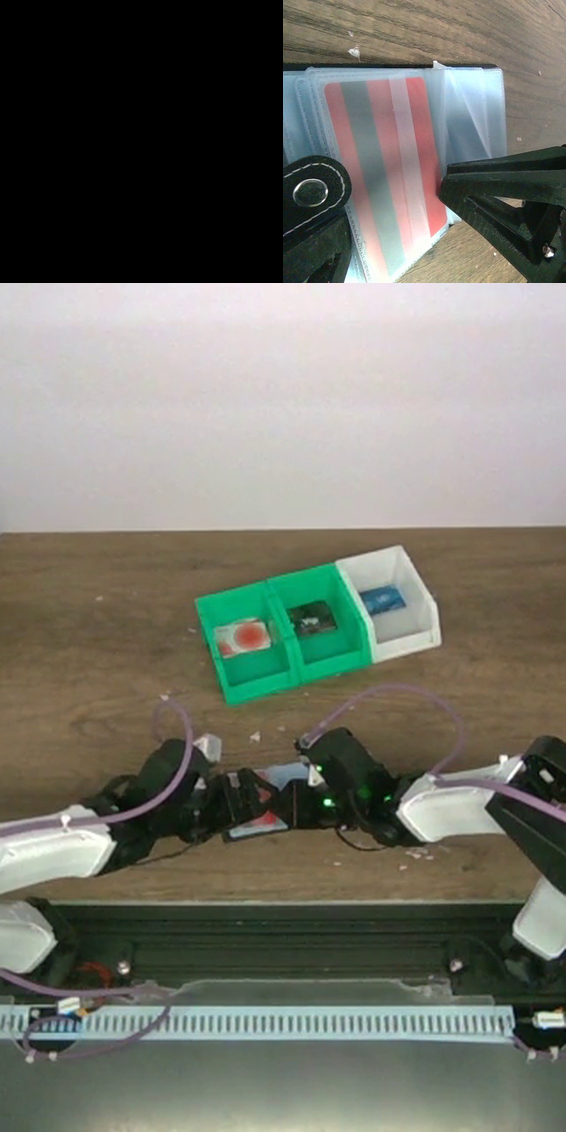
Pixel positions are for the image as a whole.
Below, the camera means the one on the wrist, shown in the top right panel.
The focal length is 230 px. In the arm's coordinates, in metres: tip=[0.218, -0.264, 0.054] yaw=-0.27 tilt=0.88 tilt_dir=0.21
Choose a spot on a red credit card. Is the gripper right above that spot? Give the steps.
Red credit card: at (383, 148)
Spot straight below the gripper: (411, 209)
Gap right in the image: about -0.014 m
Gap up in the image: about 0.032 m
Image right, in the arm's axes = (cos(yaw), sin(yaw)) = (cos(-0.27), sin(-0.27)) = (0.964, -0.267)
Image up, in the arm's axes = (-sin(yaw), cos(yaw)) = (0.267, 0.964)
Move = gap right * image right + gap up * image up = -0.014 * (0.964, -0.267) + 0.032 * (0.267, 0.964) = (-0.005, 0.035) m
Goal = tip + move = (0.218, -0.264) + (-0.005, 0.035) = (0.213, -0.229) m
Distance to move = sqrt((-0.005)^2 + 0.035^2) = 0.035 m
Lined up (within 0.02 m)? 0.035 >= 0.02, so no
